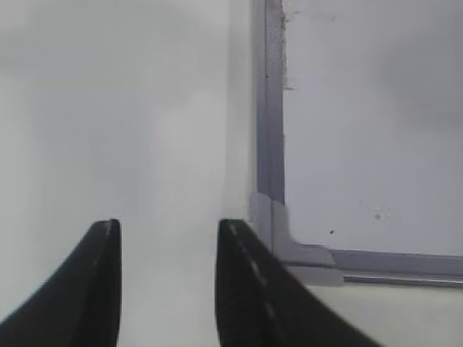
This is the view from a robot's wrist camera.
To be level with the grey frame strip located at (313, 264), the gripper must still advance thirteen centimetres.
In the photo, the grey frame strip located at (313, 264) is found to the right of the gripper.
